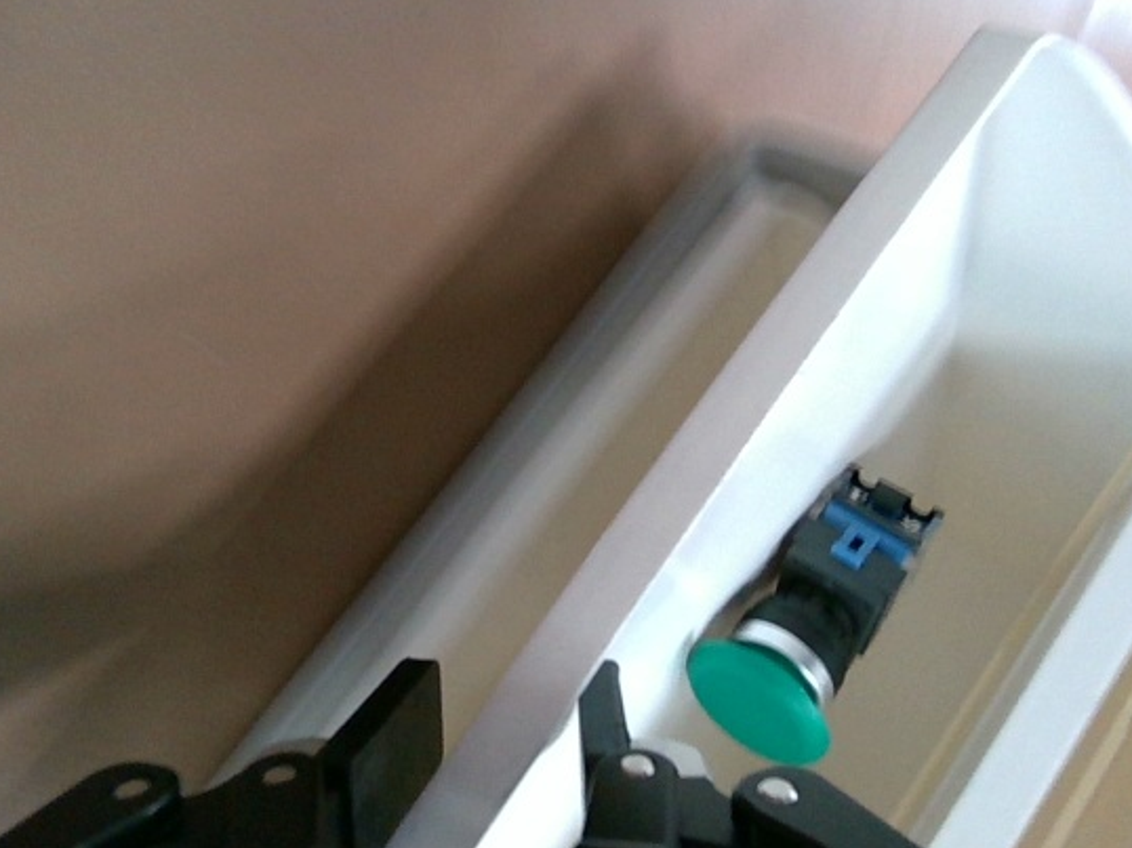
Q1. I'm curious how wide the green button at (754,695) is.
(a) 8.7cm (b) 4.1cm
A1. (b) 4.1cm

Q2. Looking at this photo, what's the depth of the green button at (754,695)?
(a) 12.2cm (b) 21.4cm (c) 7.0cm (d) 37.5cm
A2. (b) 21.4cm

